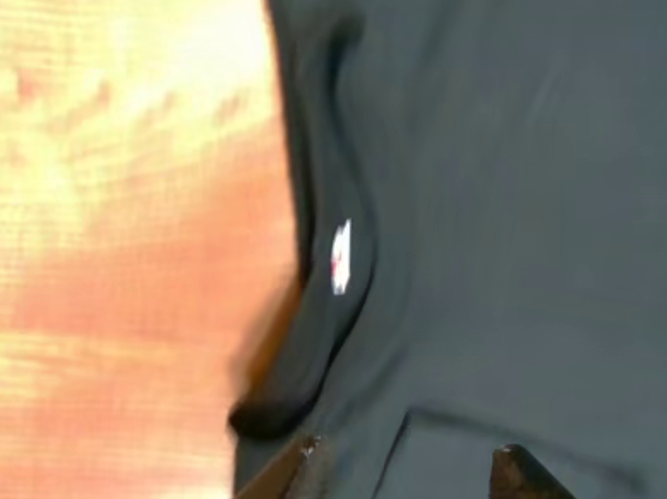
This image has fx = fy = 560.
From the tips of the fingers, how far is it to the dark fabric located at (636,216)?
The gap between the jaw tips and the dark fabric located at (636,216) is about 0.242 meters.
What is the lateral distance, with direction, from the gripper tips to the tag located at (340,254)?
To be in line with the tag located at (340,254), the fingertips should slide 0.036 meters left.
How much does the wrist need to advance for the fingertips to be even with the tag located at (340,254)?
The along-axis distance from the fingertips to the tag located at (340,254) works out to 0.182 meters.
